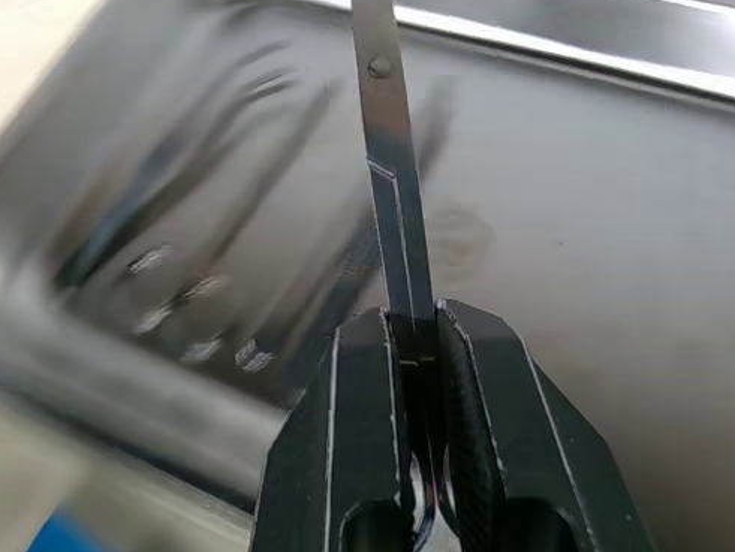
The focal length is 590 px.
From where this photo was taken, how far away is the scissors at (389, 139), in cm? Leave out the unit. 10.7
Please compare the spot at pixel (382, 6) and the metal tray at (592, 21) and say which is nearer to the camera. spot at pixel (382, 6)
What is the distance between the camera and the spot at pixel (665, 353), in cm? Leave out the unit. 16.7
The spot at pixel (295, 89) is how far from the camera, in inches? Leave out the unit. 8.9
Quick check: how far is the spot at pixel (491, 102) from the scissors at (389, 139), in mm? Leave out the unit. 121
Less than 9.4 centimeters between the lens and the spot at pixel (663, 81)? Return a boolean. False
